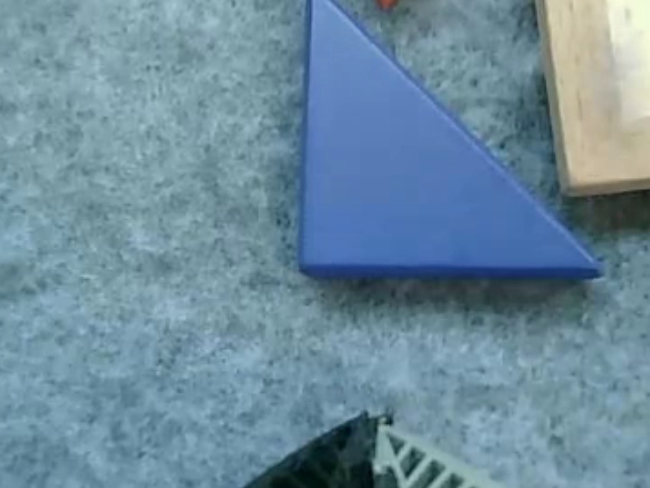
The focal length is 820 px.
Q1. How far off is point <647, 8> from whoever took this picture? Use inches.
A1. 5.2 inches

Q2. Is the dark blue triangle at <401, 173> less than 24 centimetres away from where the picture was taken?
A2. yes

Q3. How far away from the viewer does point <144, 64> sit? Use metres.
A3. 0.148 metres

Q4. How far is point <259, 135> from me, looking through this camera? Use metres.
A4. 0.143 metres

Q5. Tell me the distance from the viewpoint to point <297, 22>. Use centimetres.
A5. 14.5 centimetres

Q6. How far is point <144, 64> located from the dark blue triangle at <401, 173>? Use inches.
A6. 2.0 inches

